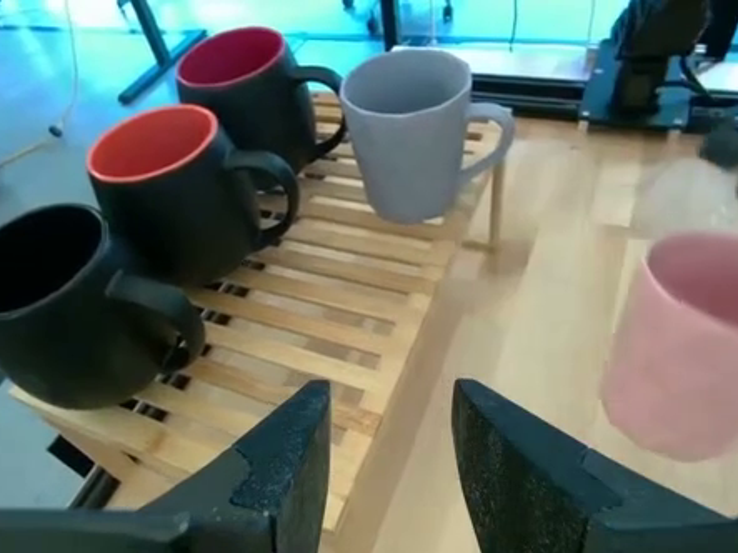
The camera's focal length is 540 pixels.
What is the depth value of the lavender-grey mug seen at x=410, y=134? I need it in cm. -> About 34.7cm.
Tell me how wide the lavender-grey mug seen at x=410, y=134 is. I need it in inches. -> About 4.6in.
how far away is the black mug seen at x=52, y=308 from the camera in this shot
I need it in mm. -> About 268mm.
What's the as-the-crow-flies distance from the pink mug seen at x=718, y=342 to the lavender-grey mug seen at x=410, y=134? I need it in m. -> About 0.208m.
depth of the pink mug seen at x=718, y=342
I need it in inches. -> About 9.0in.
